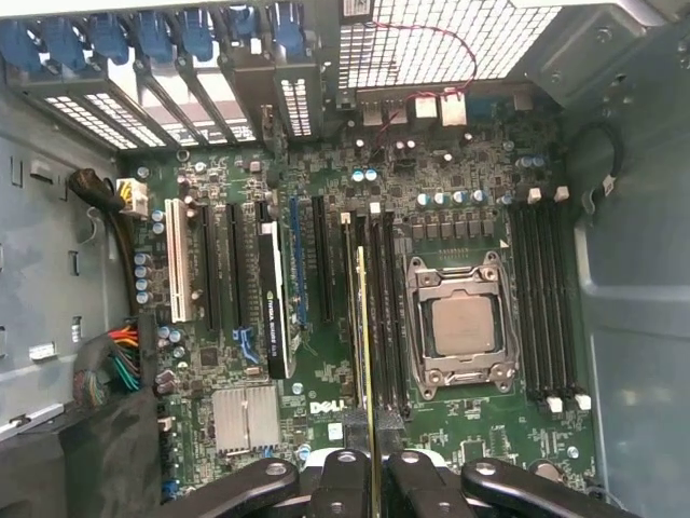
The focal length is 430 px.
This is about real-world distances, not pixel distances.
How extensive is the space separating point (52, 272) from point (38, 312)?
0.025m

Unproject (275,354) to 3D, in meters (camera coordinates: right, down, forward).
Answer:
(-0.038, 0.050, 0.238)

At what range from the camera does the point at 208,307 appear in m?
0.298

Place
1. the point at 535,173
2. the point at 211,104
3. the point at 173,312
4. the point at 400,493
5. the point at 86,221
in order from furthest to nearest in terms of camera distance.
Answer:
the point at 535,173
the point at 173,312
the point at 86,221
the point at 211,104
the point at 400,493

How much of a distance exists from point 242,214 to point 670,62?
265 mm

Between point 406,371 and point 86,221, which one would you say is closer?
point 86,221

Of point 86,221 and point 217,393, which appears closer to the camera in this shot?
point 86,221

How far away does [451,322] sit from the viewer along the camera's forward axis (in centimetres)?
30.3

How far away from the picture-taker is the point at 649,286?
248 mm

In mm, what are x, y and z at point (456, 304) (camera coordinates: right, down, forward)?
(81, 28, 304)

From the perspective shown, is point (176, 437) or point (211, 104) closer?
point (211, 104)

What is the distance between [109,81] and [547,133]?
29.1cm

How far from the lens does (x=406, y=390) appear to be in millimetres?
308

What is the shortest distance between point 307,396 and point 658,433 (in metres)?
0.219

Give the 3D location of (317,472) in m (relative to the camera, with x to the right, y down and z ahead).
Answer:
(-0.007, 0.055, 0.113)

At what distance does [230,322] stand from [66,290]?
10.5 centimetres

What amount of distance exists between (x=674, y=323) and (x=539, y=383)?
10.1 cm

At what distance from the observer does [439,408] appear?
30.8cm

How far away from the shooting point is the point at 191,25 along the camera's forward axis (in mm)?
187

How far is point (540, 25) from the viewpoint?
223mm

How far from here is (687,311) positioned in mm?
221

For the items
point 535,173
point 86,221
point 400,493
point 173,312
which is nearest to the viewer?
point 400,493

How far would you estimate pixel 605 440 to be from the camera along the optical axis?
299mm
